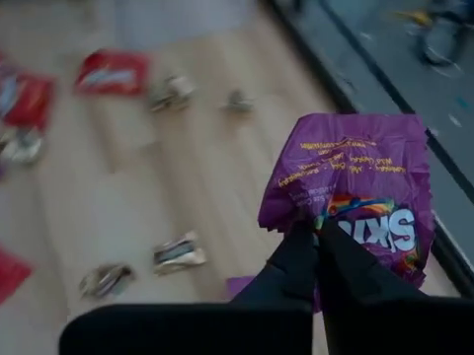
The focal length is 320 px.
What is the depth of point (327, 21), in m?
1.933
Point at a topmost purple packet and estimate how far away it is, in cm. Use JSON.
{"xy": [350, 176], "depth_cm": 11.1}
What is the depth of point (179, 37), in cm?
48.5
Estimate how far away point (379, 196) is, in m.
0.112
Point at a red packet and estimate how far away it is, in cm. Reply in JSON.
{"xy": [113, 72], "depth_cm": 42.0}
